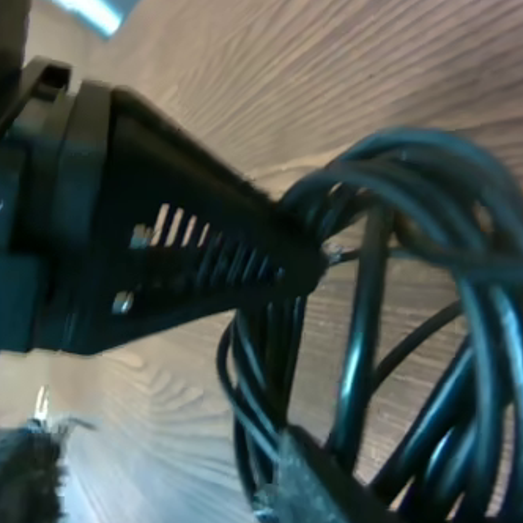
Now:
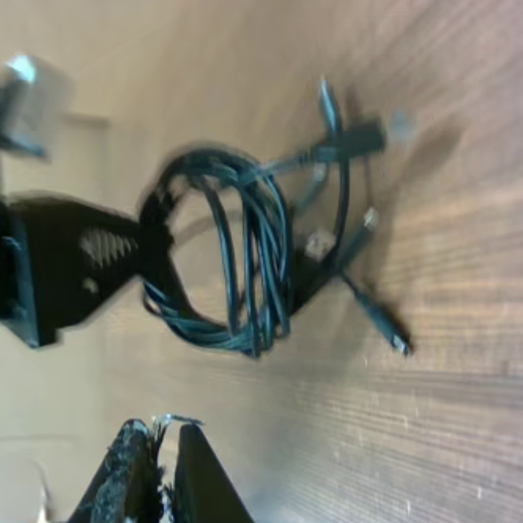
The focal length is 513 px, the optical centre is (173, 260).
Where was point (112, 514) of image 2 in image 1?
on the gripper
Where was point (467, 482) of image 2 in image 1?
hidden
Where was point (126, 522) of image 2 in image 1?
on the gripper
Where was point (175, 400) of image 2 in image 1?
hidden
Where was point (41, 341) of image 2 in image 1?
moved
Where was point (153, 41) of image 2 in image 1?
out of view
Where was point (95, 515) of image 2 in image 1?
on the gripper
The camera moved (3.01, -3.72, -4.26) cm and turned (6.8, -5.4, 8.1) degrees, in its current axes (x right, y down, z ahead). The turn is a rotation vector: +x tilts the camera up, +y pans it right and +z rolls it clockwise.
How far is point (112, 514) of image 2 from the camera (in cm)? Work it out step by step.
Same point in image 1: it moves with the camera, so can't triangulate
Depth ≈ 6.2 cm
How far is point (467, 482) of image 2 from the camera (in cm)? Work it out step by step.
Same point in image 1: hidden, so can't triangulate
Depth ≈ 20.1 cm
